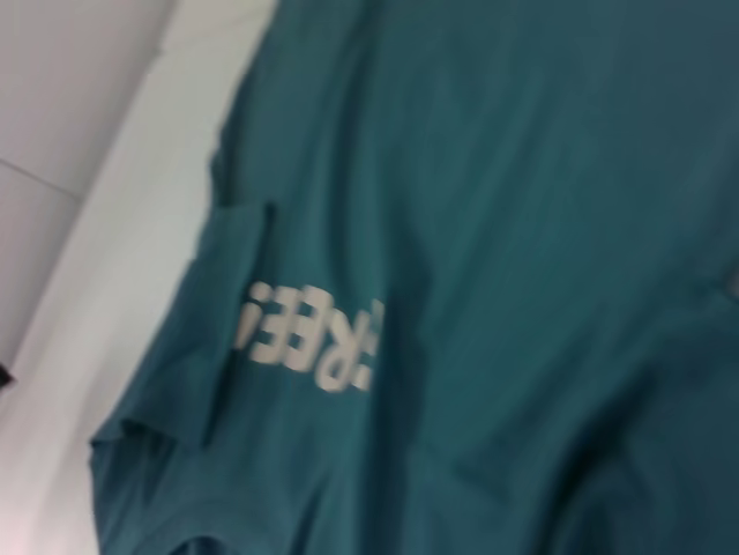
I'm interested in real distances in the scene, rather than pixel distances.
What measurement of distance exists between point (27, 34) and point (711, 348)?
895mm

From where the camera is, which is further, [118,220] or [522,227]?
[118,220]

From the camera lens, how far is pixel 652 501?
0.255 metres

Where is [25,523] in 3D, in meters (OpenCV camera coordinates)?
(-0.326, 0.226, 0.657)

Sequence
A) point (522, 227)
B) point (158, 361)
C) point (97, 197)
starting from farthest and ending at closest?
1. point (97, 197)
2. point (158, 361)
3. point (522, 227)

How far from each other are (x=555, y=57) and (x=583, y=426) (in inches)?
8.07

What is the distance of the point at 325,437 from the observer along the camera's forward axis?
396 millimetres

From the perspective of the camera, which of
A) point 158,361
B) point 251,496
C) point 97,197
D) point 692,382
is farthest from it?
point 97,197

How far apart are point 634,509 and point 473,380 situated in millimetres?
94

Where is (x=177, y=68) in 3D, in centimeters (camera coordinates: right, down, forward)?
(-23.8, -25.3, 84.3)

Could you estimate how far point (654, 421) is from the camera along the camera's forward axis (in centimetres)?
26.4

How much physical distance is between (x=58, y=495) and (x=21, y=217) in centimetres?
43.0

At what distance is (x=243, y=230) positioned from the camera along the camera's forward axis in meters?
0.540

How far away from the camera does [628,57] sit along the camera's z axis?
0.343 m

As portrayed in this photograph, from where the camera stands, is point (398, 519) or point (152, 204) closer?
point (398, 519)

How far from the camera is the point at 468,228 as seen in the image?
14.78 inches

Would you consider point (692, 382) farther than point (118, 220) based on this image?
No

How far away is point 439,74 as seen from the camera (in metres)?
0.448

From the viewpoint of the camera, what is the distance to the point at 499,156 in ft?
1.245

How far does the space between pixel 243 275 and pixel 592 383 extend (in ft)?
0.978

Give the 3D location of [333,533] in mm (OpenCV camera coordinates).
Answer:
(-22, 128, 356)

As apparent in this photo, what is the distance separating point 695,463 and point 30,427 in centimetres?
68.8

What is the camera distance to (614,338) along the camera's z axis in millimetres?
286
